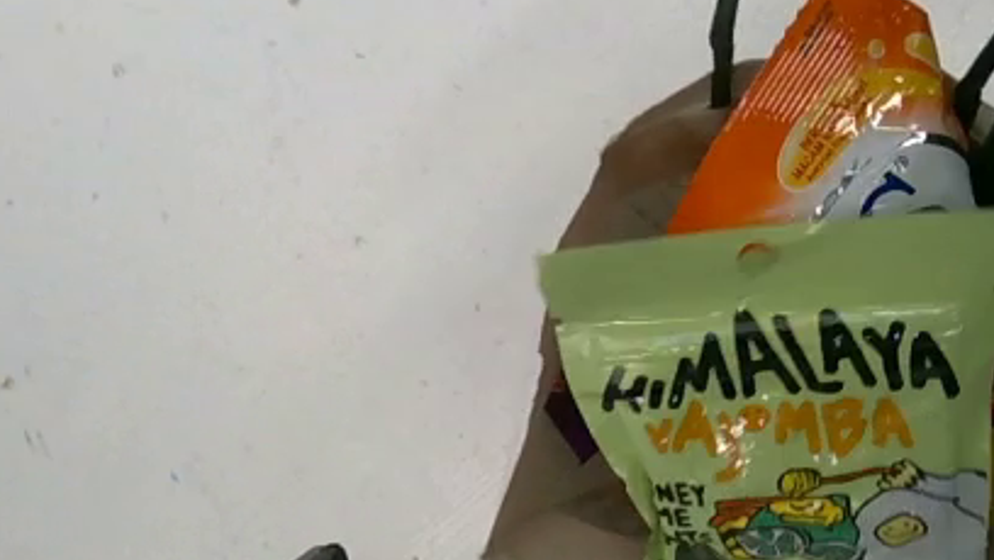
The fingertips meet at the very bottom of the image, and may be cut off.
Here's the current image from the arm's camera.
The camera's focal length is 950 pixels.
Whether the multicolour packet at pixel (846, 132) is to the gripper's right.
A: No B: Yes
B
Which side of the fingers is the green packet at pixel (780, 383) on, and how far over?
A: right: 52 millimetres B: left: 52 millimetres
A
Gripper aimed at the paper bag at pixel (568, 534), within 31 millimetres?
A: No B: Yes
A
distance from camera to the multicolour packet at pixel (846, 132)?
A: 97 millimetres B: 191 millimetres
B
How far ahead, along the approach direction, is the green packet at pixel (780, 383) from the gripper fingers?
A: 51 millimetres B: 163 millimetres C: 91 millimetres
A
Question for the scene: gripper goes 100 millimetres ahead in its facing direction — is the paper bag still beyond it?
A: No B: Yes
A
